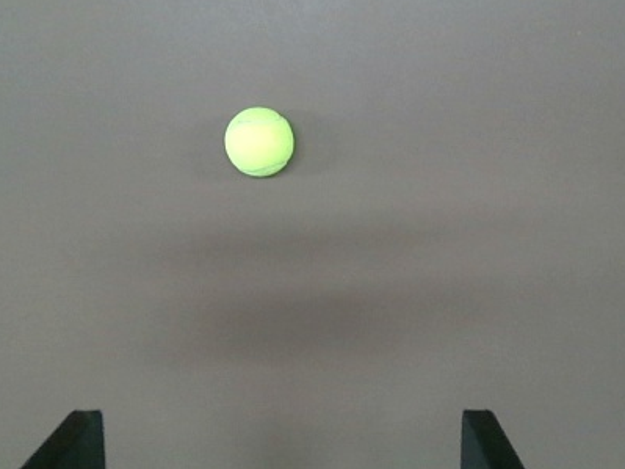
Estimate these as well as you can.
**distance camera the tennis ball @ <259, 141>
(in cm)**
Approximately 56.9cm

**distance camera point <585, 7>
(in cm)**
Approximately 56.6cm

**distance camera point <520, 151>
(in cm)**
Approximately 60.5cm

**distance camera point <188, 418>
(in cm)**
Approximately 69.3cm

**distance camera point <267, 463>
(in cm)**
Approximately 70.6cm

**distance camera point <96, 334>
(in cm)**
Approximately 66.9cm

